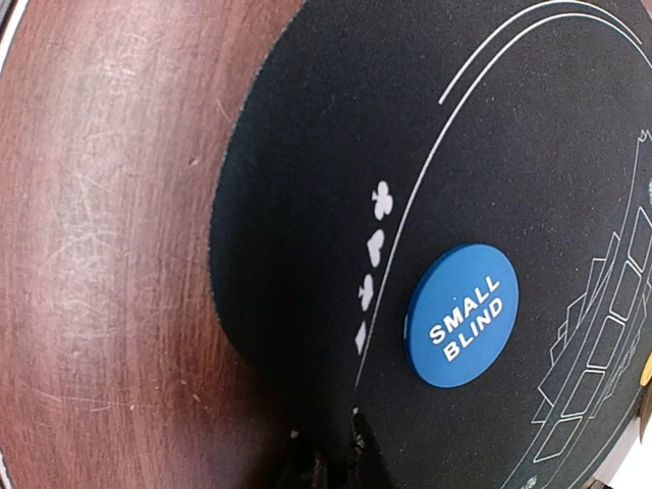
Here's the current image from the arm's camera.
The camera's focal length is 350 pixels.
Let me know the depth of the point at (519, 203). I need it in millimetres. A rough figure will do. Format: JSON
Answer:
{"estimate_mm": 102}
Between the point at (338, 332) and the point at (560, 243), which is at greater depth? Format: JSON
Answer:
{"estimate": "point at (560, 243)"}
What's farther from the viewpoint: the point at (302, 272) or the point at (556, 160)? Format: JSON
Answer:
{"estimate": "point at (556, 160)"}
Tell me if the point at (258, 337) is beyond 200 millimetres from the camera. Format: JSON
Answer:
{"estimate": false}
Could you tell me how far apart the point at (302, 272) and the point at (400, 319) really are (millimetres)? A rough figure will do. Format: JSON
Answer:
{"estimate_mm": 32}
